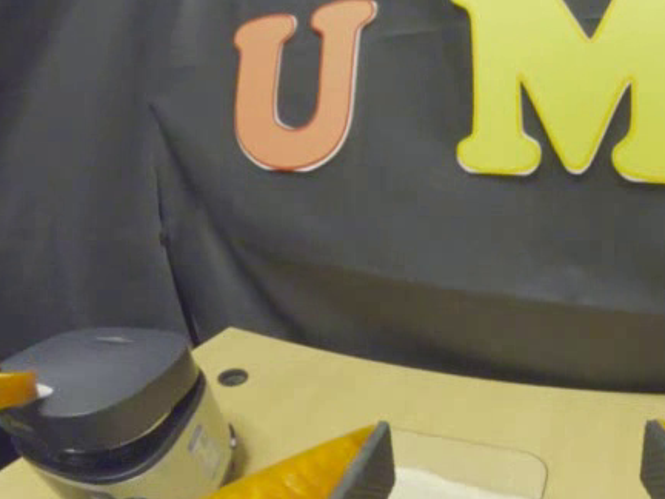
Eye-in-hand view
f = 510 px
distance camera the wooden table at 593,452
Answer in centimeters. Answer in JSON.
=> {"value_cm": 49.9}
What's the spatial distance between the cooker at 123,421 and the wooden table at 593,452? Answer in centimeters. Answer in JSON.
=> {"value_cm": 51.4}
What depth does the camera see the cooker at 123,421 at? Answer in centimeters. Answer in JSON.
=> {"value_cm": 40.7}
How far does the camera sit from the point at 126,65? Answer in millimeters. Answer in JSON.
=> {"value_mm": 1045}
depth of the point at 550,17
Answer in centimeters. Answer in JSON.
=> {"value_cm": 49.3}
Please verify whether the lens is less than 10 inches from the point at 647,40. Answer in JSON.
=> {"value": false}
